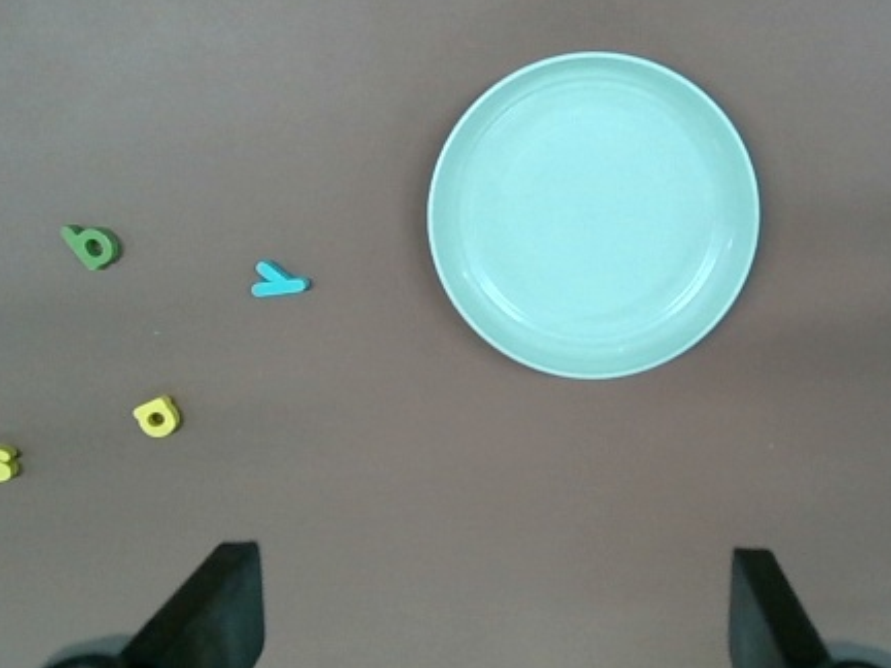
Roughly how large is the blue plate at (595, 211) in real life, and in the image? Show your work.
Real span ≈ 19.7 cm
Edge pixels: (430, 215), (757, 215)
Span in pixels = 757 - 430 = 327 px
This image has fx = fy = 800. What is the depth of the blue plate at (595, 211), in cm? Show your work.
Depth = focal length * real span / span in pixels = 800 * 19.7 / 327 = 48.2 cm
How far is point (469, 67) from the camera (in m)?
0.48
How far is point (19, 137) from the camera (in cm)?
49.5
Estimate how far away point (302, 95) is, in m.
0.49
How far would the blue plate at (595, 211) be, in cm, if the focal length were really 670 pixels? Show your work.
Depth = focal length * real span / span in pixels = 670 * 19.7 / 327 = 40.4 cm
